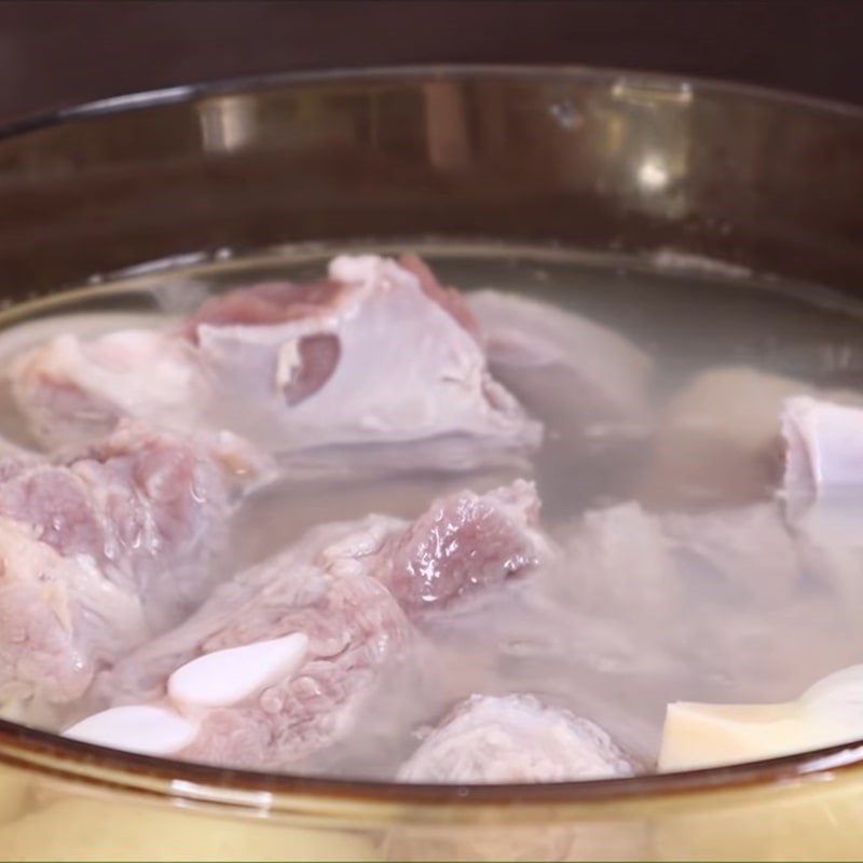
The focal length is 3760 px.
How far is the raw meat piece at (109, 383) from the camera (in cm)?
72.8
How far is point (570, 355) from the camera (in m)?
0.757
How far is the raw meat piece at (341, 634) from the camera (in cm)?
65.1
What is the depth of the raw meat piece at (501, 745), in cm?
61.5
